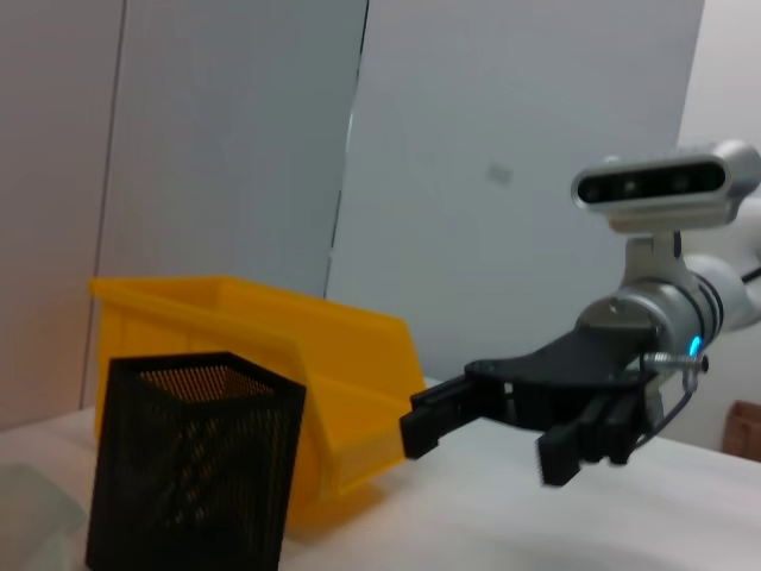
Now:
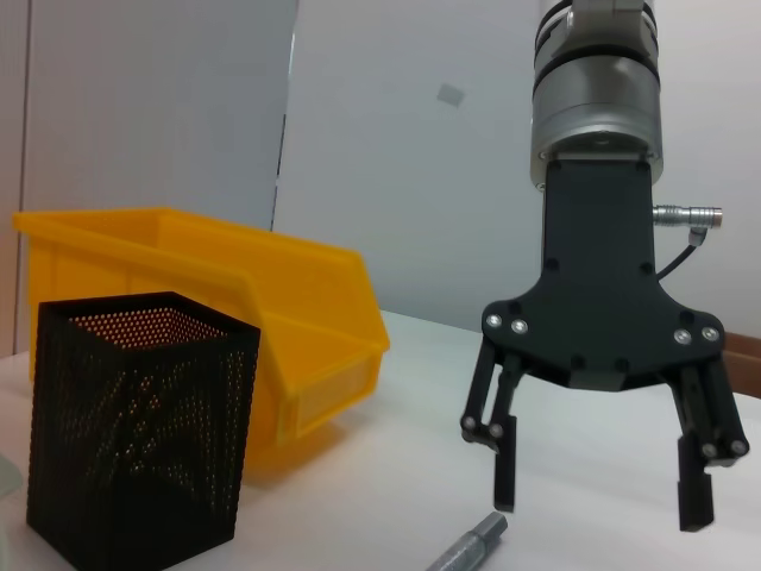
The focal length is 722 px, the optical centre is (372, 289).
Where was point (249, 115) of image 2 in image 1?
[307, 190]
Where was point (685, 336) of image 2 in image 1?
moved
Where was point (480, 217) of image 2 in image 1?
[528, 288]
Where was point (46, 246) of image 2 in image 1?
[118, 308]
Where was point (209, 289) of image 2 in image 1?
[262, 350]
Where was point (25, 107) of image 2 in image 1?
[106, 183]
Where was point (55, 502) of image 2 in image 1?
[112, 543]
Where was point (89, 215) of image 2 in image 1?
[157, 281]
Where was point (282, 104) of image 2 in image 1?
[338, 179]
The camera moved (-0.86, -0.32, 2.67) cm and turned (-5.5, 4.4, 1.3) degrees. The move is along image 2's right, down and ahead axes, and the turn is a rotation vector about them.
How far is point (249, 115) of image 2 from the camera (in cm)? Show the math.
In image 1: (307, 190)
Lens distortion: small
Corrected for the turn = (307, 190) rotated by (5.5, -4.4, -1.3) degrees = (246, 119)
Parallax in y = 119 − 115 = 4 px, too small to triangulate
Estimated depth ≈ 81.4 cm
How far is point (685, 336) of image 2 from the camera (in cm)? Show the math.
In image 1: it moved, so can't triangulate
Estimated depth ≈ 25.3 cm
